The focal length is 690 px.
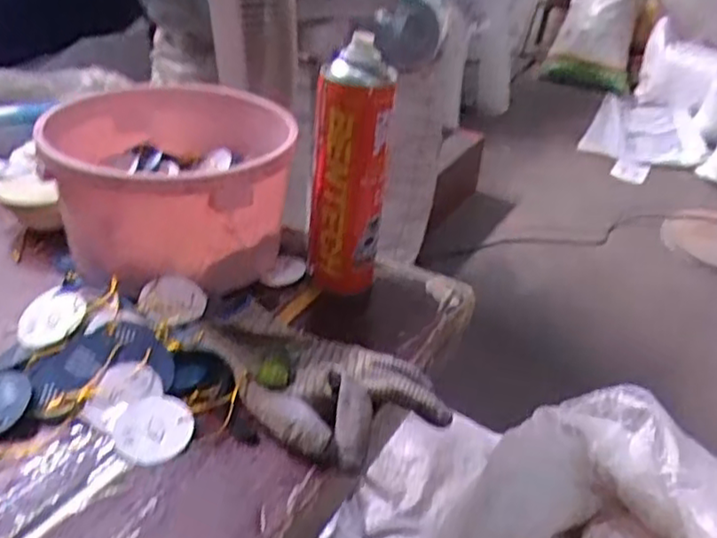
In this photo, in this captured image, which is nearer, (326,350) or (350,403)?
(350,403)

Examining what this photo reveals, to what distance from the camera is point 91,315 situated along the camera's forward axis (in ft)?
1.723

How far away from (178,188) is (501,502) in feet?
1.422

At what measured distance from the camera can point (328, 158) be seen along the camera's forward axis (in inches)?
22.80

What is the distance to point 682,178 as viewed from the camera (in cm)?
188.0

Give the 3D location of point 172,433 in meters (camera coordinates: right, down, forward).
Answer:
(-0.129, 0.115, 0.476)

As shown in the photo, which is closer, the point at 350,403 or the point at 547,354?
the point at 350,403

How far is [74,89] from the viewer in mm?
1557

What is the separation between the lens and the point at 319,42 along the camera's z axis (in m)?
0.904

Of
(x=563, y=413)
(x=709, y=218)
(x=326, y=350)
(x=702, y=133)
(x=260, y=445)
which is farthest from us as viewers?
(x=702, y=133)

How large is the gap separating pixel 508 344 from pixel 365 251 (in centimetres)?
127.8

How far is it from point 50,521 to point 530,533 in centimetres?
45.3

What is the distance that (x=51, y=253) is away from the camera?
0.655 meters

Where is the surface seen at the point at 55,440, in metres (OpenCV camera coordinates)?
(-0.206, 0.116, 0.465)

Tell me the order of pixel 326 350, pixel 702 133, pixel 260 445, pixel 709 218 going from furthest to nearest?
pixel 702 133, pixel 709 218, pixel 326 350, pixel 260 445

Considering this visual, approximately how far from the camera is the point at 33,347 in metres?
0.511

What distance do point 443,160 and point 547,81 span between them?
0.647m

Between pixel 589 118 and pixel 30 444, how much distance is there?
1.956 meters

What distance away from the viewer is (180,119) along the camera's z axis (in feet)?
2.257

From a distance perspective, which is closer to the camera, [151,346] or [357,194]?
[151,346]

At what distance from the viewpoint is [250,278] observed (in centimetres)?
63.2

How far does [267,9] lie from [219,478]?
1.953 feet

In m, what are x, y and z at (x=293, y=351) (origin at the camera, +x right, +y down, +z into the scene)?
(-0.053, 0.067, 0.554)
